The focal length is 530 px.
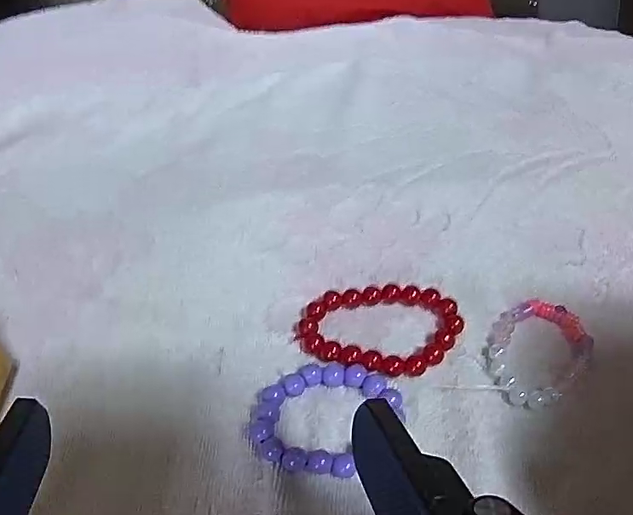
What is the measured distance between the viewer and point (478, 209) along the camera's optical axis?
11.32 inches

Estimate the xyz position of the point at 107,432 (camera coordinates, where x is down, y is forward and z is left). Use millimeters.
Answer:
(73, 195, 84)

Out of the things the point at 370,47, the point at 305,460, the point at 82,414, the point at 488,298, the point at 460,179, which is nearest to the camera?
the point at 305,460

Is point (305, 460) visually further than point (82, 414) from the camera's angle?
No

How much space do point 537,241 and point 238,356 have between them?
16.8 centimetres

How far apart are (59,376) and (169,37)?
418 millimetres

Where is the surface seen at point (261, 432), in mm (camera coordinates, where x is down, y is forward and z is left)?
(67, 191, 19)

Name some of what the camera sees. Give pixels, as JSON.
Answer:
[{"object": "red bracelet", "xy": [382, 327]}, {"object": "purple bracelet", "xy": [322, 419]}, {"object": "pale pink-and-clear bracelet", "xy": [539, 355]}]

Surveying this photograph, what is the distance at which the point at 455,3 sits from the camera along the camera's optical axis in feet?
2.259

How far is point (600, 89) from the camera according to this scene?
0.421 m

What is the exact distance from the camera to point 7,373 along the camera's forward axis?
20.5 cm

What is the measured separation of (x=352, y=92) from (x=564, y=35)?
334 mm

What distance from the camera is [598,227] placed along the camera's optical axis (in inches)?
10.72

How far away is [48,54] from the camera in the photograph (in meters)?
0.487

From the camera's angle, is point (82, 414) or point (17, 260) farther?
point (17, 260)

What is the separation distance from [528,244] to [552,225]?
26mm

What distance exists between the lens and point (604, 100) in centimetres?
40.3

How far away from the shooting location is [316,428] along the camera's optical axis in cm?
19.5
